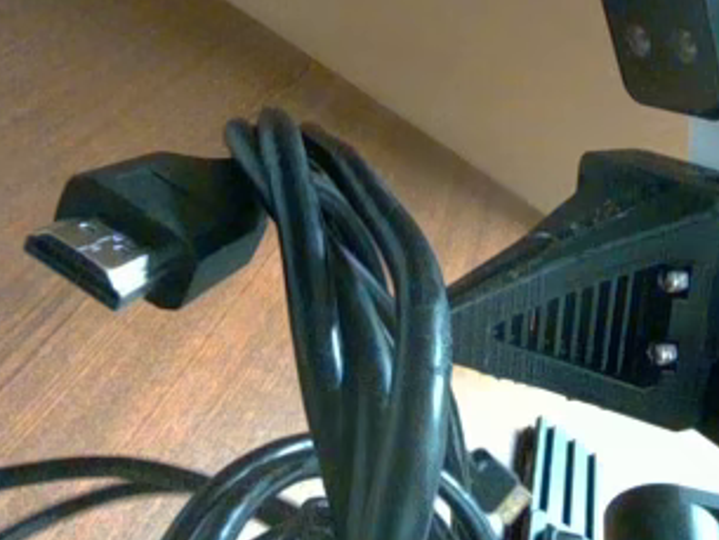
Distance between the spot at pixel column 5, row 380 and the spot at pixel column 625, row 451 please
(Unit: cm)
~48.5cm
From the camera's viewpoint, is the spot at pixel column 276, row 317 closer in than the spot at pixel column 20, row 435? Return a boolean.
false
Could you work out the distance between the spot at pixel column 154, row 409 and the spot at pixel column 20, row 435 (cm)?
~7.7cm
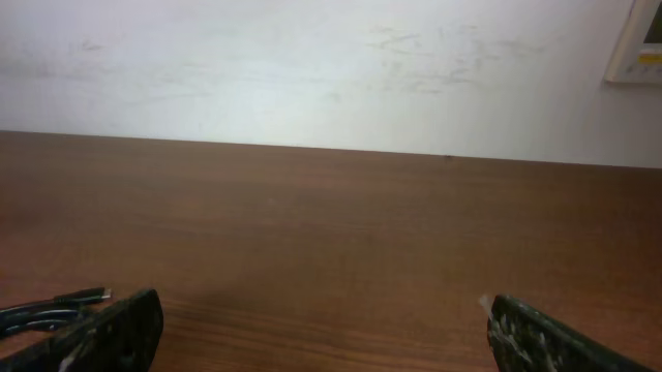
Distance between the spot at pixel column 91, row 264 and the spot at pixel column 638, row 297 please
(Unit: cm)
~55.7cm
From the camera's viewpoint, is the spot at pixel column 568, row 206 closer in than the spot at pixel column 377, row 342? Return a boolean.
false
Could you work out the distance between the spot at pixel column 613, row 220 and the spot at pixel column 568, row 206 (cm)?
~5.2cm
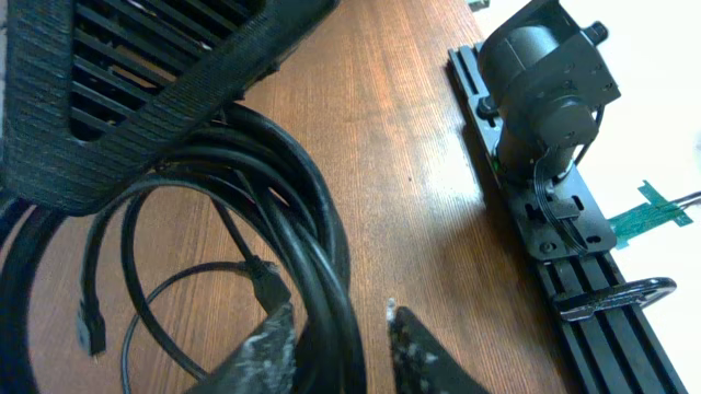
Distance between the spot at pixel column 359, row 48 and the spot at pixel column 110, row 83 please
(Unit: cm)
~50.6cm
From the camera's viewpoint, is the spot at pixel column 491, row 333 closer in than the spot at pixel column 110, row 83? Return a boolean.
false
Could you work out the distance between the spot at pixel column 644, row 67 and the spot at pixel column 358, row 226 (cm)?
~37.9cm
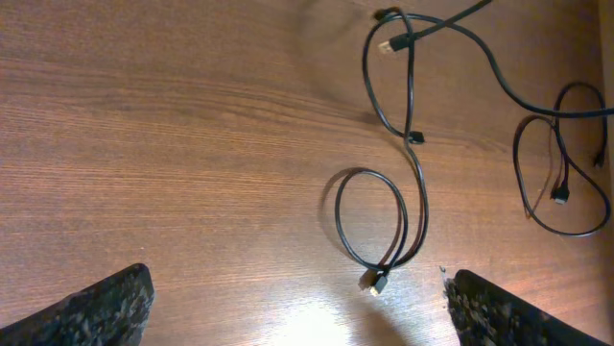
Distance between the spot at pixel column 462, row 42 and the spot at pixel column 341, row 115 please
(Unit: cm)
~28.0cm
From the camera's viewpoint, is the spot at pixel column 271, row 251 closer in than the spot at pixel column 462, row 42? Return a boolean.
true
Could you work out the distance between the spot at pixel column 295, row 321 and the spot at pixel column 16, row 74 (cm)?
~34.9cm
